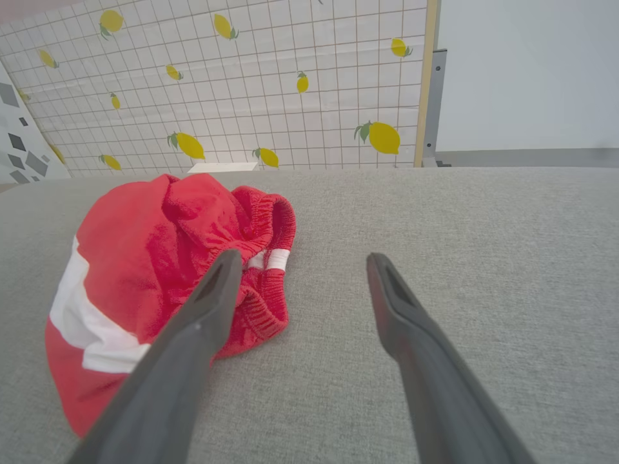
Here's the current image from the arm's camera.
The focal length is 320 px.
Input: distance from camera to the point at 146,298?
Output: Roughly 17.5 cm.
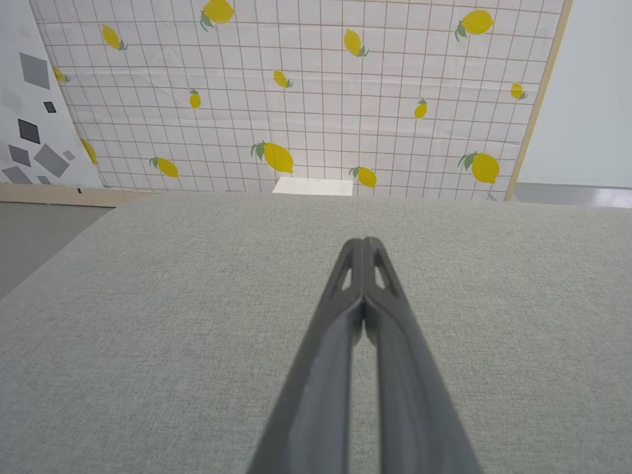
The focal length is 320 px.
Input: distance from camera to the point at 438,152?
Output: Roughly 84.4 cm.
